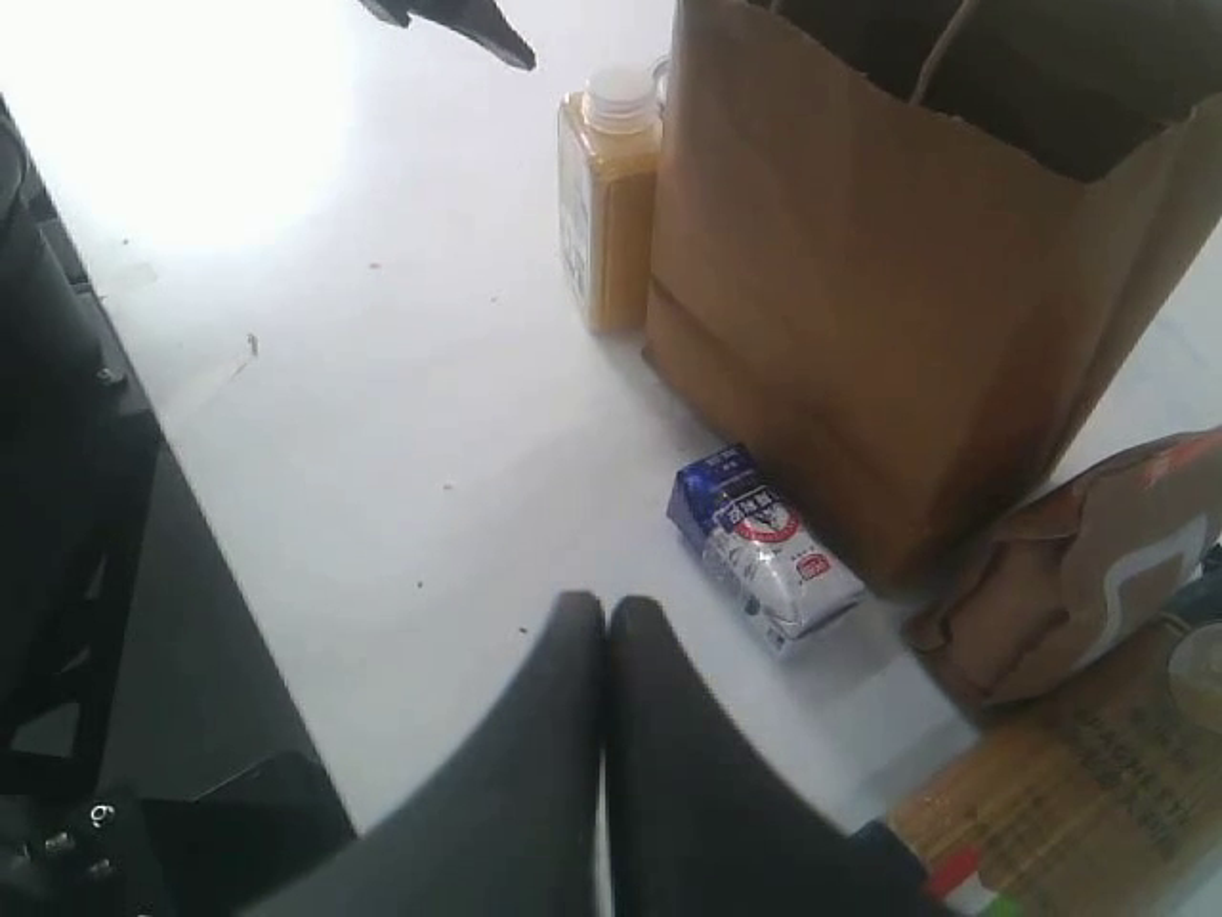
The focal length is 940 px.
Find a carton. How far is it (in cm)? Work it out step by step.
Position in the image: (764, 562)
Edges: (684, 466), (824, 623)
Size in the image = √((824 - 684)² + (623 - 466)²) = 210 px
Real size ≈ 10.6 cm
Depth = focal length · real size / size in the image = 940 · 10.6 / 210 = 47.4 cm
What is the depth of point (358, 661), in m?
0.47
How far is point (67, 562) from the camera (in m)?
0.54
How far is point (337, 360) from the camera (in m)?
0.60
